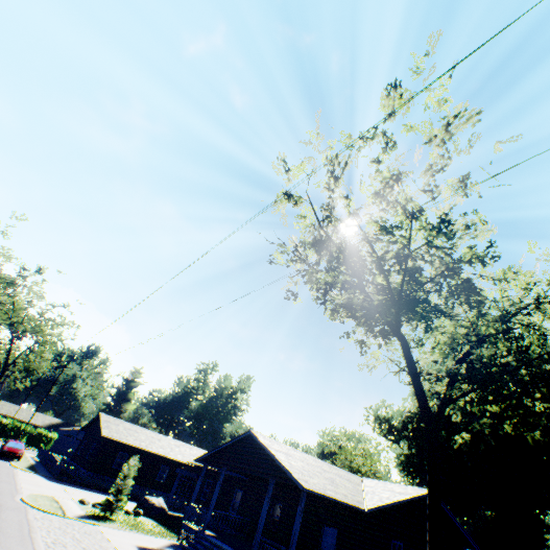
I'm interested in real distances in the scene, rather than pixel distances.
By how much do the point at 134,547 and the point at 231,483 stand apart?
12119mm

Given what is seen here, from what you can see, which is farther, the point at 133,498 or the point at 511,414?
the point at 133,498

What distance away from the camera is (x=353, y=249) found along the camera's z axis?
1364 centimetres

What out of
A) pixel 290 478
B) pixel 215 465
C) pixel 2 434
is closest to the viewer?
pixel 290 478

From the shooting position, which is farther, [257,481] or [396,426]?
[396,426]

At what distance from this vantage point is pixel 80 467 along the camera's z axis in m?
35.5

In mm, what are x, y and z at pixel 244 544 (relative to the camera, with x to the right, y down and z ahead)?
(-1755, 16190, 19099)

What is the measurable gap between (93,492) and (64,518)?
14920 millimetres

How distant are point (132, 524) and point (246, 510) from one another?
773 cm

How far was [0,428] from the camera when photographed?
54769 mm

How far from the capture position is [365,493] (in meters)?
18.8

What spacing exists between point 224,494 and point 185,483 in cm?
1046

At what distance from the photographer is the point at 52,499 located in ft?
67.1

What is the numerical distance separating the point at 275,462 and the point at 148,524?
40.2ft

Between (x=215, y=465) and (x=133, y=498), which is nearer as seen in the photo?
(x=215, y=465)

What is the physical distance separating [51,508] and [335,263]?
20137mm

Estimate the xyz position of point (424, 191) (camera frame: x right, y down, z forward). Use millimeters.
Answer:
(4744, -2609, 10460)

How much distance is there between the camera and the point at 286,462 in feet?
53.5

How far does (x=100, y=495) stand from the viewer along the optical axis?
28742mm

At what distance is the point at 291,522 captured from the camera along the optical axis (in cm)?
2000

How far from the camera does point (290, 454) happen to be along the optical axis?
18587 millimetres

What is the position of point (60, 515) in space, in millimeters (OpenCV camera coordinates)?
(-11139, 12549, 17253)

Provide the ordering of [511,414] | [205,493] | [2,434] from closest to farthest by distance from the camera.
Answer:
[511,414] → [205,493] → [2,434]
